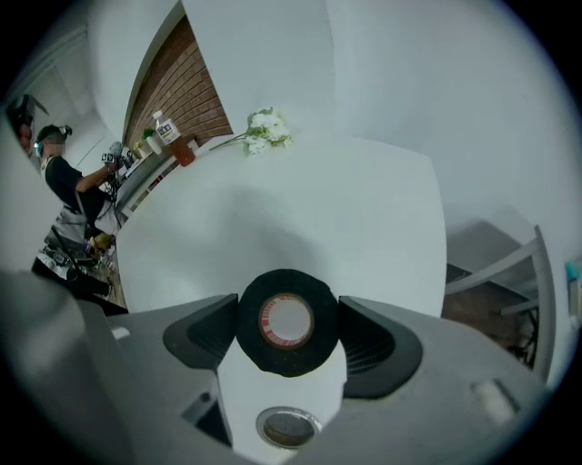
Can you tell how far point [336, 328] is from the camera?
0.078 m.
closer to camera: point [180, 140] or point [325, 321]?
Point [325, 321].
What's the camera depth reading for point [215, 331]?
0.062 m.
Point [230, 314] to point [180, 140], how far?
0.554 m.
